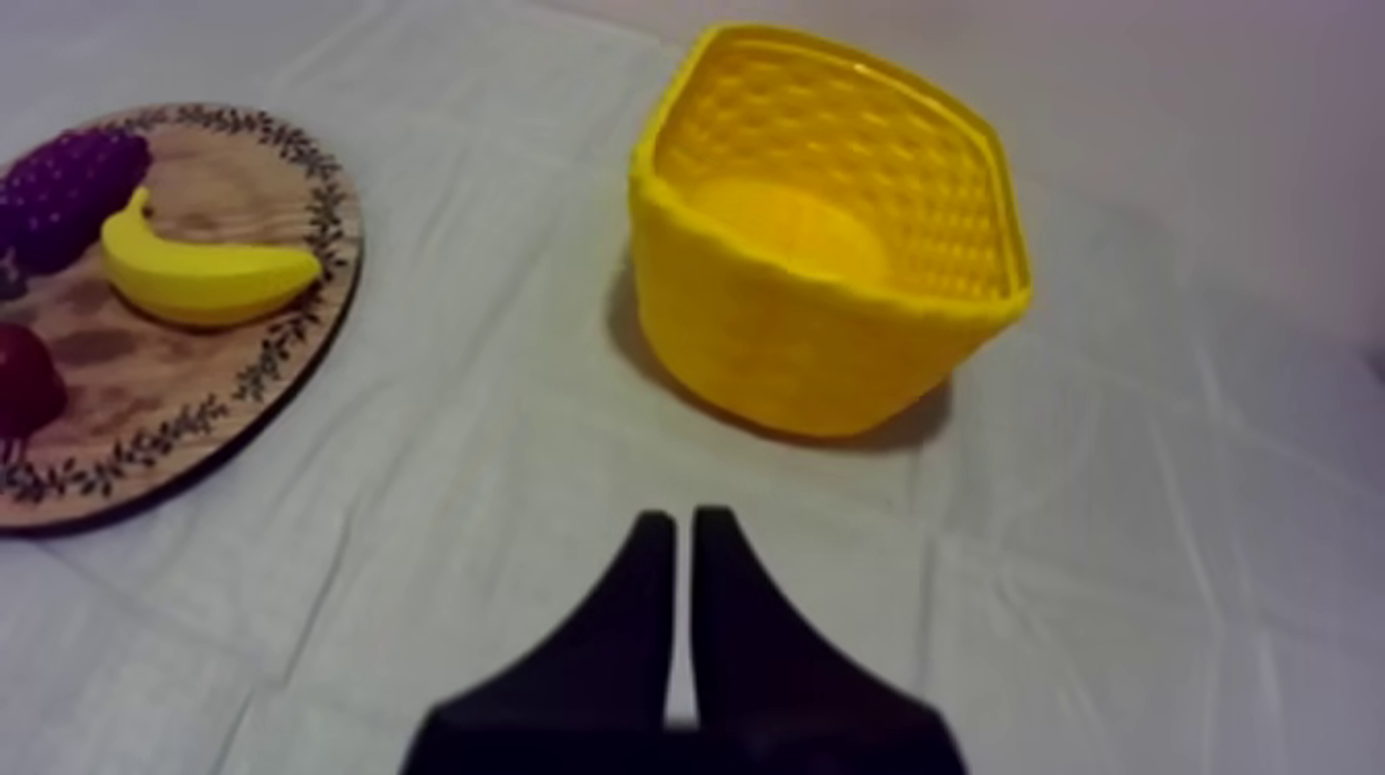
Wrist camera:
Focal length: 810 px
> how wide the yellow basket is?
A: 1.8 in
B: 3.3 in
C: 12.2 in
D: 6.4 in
D
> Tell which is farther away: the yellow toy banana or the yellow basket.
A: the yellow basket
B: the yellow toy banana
A
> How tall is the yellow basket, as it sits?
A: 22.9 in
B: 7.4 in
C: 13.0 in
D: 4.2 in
D
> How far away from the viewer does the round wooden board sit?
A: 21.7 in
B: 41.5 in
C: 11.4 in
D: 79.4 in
C
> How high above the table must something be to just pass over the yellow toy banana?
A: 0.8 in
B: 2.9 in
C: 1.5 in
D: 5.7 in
C
